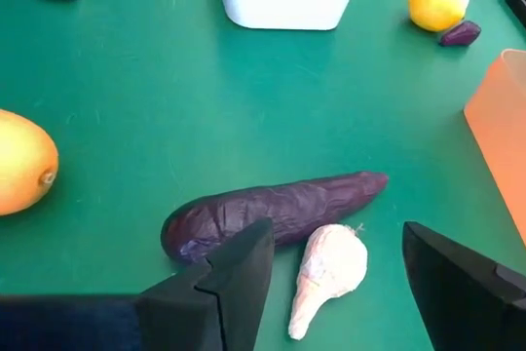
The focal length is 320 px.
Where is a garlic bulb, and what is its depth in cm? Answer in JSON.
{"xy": [333, 267], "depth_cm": 17.6}
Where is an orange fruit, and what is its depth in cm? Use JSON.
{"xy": [28, 151], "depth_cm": 16.0}
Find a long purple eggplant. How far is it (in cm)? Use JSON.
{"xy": [307, 204], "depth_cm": 19.4}
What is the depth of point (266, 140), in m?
0.248
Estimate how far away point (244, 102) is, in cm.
26.3
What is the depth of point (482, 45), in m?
0.414
